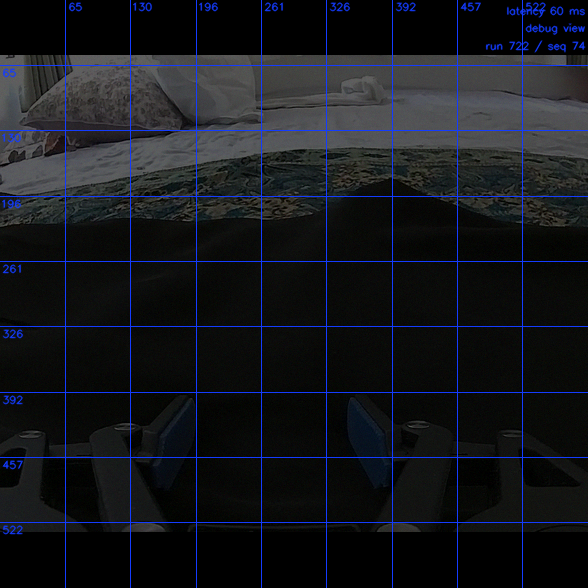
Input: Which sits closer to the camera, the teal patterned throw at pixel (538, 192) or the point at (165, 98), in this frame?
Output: The teal patterned throw at pixel (538, 192).
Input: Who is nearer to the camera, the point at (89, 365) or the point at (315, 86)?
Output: The point at (89, 365).
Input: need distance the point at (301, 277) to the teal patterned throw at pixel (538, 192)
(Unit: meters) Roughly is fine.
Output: 0.31 m.
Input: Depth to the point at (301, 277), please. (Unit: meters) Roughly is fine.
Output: 0.24 m.
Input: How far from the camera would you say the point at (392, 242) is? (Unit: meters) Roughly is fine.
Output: 0.26 m.
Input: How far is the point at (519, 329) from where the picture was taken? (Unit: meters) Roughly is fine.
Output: 0.19 m.
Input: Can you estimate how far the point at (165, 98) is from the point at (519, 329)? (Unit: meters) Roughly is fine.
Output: 1.02 m.
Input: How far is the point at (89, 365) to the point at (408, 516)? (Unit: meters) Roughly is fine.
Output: 0.16 m.
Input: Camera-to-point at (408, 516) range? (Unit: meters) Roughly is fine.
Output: 0.06 m.
